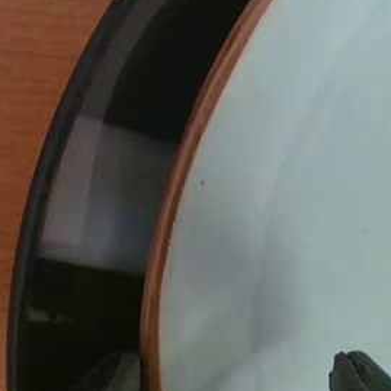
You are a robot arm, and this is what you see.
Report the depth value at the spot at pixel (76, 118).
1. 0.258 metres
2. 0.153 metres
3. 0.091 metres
3
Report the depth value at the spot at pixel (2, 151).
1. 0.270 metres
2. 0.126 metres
2
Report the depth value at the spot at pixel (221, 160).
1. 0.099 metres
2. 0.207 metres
1
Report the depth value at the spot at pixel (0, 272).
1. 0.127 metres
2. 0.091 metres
1
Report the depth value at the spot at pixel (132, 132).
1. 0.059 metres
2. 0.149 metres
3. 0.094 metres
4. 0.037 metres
3
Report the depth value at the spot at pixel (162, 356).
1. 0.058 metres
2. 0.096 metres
2
